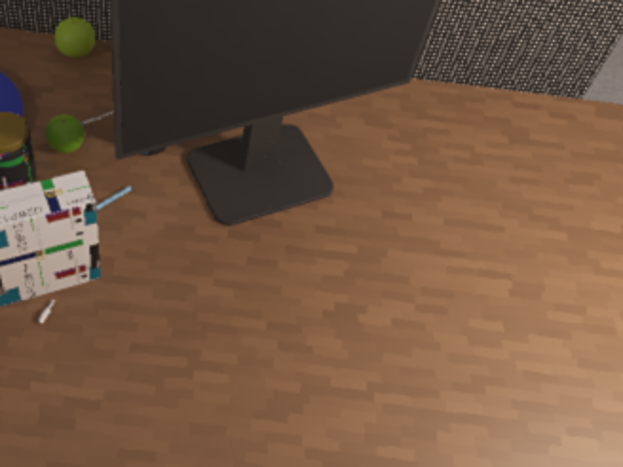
Operator: quick q: the jar at (6, 150) farther from cam than the spot at pixel (2, 16)? (Y/N)
Robot: N
Operator: Give me the depth of the spot at pixel (230, 410). Reply in plain English.
Robot: Its depth is about 1.16 metres.
Operator: What is the depth value of the monitor at (272, 56)? Reply in plain English.
Robot: Its depth is about 1.17 metres.
Operator: Give the depth of the spot at pixel (283, 147) relative to the camera. Reply in plain English.
Robot: The camera is 1.44 metres from the spot at pixel (283, 147).
Operator: The spot at pixel (6, 101) — depth? Reply in plain English.
Robot: Close to 1.39 metres.
Operator: At what distance from the camera does the spot at pixel (278, 105) appear? Reply in plain English.
Robot: Maybe 1.27 metres.
